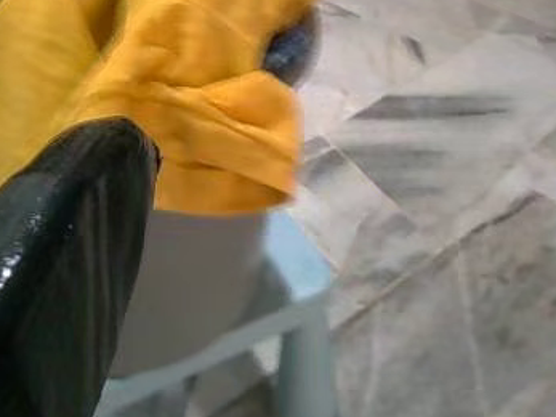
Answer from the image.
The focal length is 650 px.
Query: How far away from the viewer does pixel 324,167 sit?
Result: Looks like 1.253m.
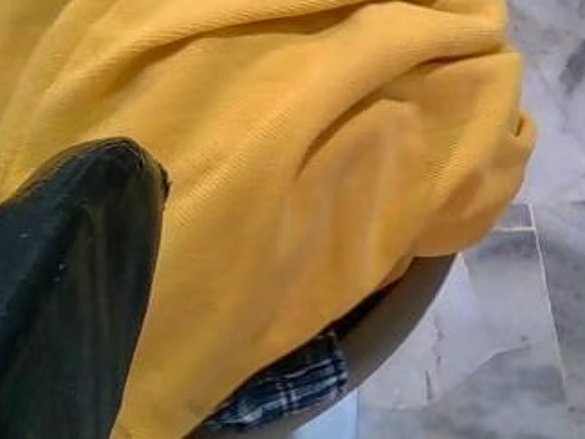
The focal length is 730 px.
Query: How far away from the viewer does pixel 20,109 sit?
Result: Looks like 0.181m.
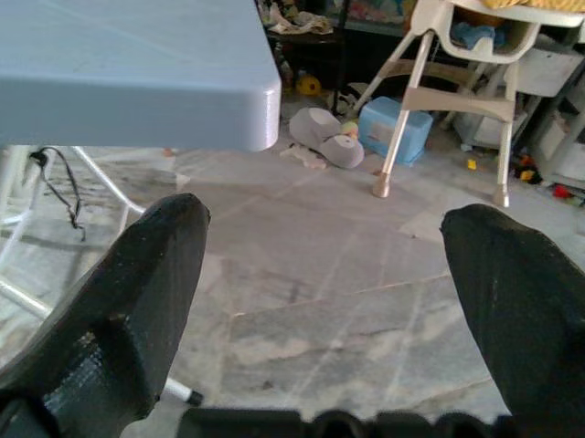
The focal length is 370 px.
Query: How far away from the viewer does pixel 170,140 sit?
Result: Looks like 0.235m.
